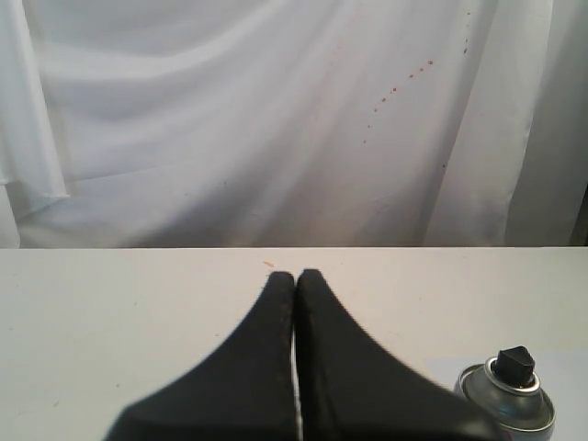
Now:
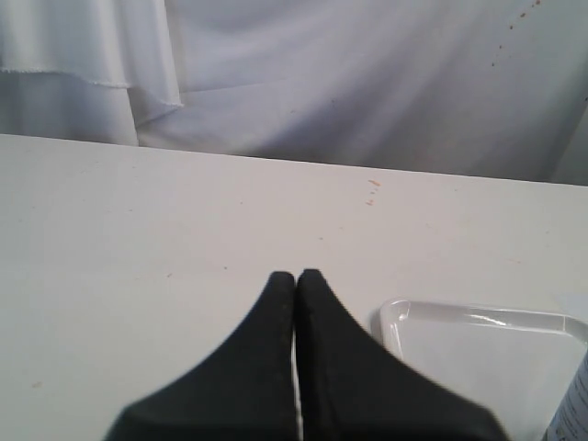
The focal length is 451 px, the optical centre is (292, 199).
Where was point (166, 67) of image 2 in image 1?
[49, 160]
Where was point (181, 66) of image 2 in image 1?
[65, 157]
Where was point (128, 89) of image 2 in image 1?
[6, 185]
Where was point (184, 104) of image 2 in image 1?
[70, 194]
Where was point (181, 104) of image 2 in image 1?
[67, 195]
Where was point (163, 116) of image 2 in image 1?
[48, 207]
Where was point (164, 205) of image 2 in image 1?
[47, 316]
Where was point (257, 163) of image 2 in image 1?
[150, 255]
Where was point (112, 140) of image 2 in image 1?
out of view
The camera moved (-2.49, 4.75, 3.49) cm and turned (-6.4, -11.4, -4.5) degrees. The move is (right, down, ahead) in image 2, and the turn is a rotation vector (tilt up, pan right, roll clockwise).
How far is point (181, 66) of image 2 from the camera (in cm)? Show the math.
Match in image 1: (65, 157)
Lens distortion: small
Without the rotation = (65, 157) rotated by (6.4, 11.4, 4.5) degrees = (171, 97)
Disparity in y = 97 − 66 = 31 px
Pixels from centre = 97 − 199 = -102 px
Depth = (focal length × move down − pixels from centre × move ahead) ÷ disparity = (451 × 4.75 − (-102) × 3.49) ÷ 31 = (2142.25 − (-355.98)) ÷ 31 = 2498.23 ÷ 31 = 80.6 cm
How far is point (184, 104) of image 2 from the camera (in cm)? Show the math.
Match in image 1: (70, 194)
Lens distortion: small
Without the rotation = (70, 194) rotated by (6.4, 11.4, 4.5) degrees = (174, 132)
Disparity in y = 132 − 104 = 28 px
Pixels from centre = 132 − 199 = -67 px
Depth = (focal length × move down − pixels from centre × move ahead) ÷ disparity = (451 × 4.75 − (-67) × 3.49) ÷ 28 = (2142.25 − (-233.83)) ÷ 28 = 2376.08 ÷ 28 = 84.9 cm
